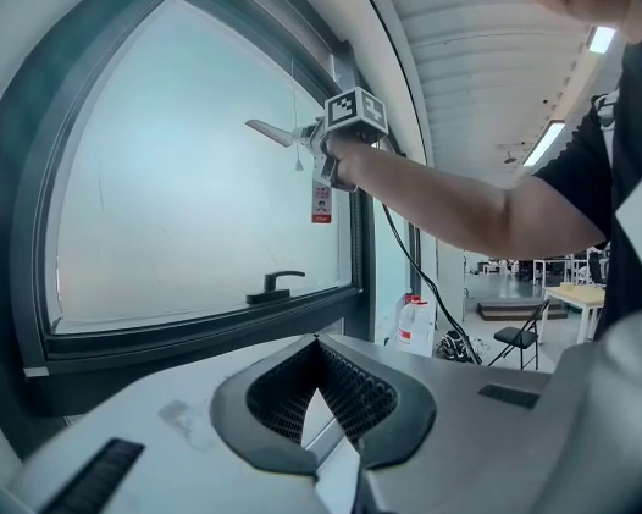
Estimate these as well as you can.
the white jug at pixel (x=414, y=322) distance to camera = 142 cm
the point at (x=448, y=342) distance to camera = 195 cm
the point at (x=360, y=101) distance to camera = 21 cm
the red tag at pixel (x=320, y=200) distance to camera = 36 cm
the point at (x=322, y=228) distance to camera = 63 cm
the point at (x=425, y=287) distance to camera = 298 cm
